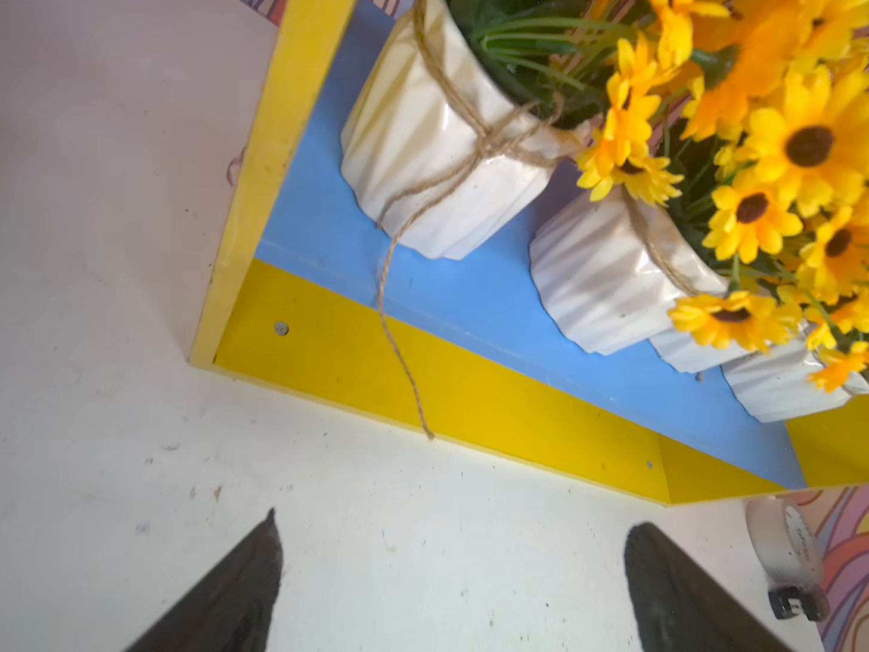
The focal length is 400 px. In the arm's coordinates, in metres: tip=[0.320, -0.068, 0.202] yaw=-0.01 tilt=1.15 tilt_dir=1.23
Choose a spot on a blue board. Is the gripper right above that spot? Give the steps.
Blue board: at (474, 302)
Spot straight below the gripper: (252, 570)
Gap right in the image ~ 0.046 m
Gap up in the image ~ 0.108 m
Image right, in the arm's axes = (cos(yaw), sin(yaw)) = (cos(-0.01), sin(-0.01)) = (1.000, -0.010)
Image up, in the arm's axes = (-sin(yaw), cos(yaw)) = (0.010, 1.000)
Move = gap right * image right + gap up * image up = 0.046 * (1.000, -0.010) + 0.108 * (0.010, 1.000) = (0.047, 0.108) m
Target = tip + move = (0.320, -0.068) + (0.047, 0.108) = (0.367, 0.040) m
Distance to move = sqrt(0.047**2 + 0.108**2) = 0.118 m
Lined up (within 0.02 m)? 0.118 >= 0.02, so no
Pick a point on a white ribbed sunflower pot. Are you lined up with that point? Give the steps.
White ribbed sunflower pot: at (407, 138)
Spot straight below the gripper: (252, 570)
Gap right in the image ~ -0.022 m (as if seen from straight overhead; perspective puts the point's pixel right of the landing spot)
Gap up in the image ~ 0.127 m
Image right, in the arm's axes = (cos(yaw), sin(yaw)) = (cos(-0.01), sin(-0.01)) = (1.000, -0.010)
Image up, in the arm's axes = (-sin(yaw), cos(yaw)) = (0.010, 1.000)
Move = gap right * image right + gap up * image up = -0.022 * (1.000, -0.010) + 0.127 * (0.010, 1.000) = (-0.021, 0.127) m
Target = tip + move = (0.320, -0.068) + (-0.021, 0.127) = (0.299, 0.059) m
Distance to move = sqrt((-0.021)**2 + 0.127**2) = 0.129 m
Lined up (within 0.02 m)? 0.129 >= 0.02, so no
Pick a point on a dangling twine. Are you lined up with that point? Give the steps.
Dangling twine: at (494, 145)
Spot straight below the gripper: (252, 570)
Gap right in the image ~ 0.002 m
Gap up in the image ~ 0.118 m
Image right, in the arm's axes = (cos(yaw), sin(yaw)) = (cos(-0.01), sin(-0.01)) = (1.000, -0.010)
Image up, in the arm's axes = (-sin(yaw), cos(yaw)) = (0.010, 1.000)
Move = gap right * image right + gap up * image up = 0.002 * (1.000, -0.010) + 0.118 * (0.010, 1.000) = (0.003, 0.118) m
Target = tip + move = (0.320, -0.068) + (0.003, 0.118) = (0.323, 0.050) m
Distance to move = sqrt(0.003**2 + 0.118**2) = 0.118 m
Lined up (within 0.02 m)? 0.118 >= 0.02, so no
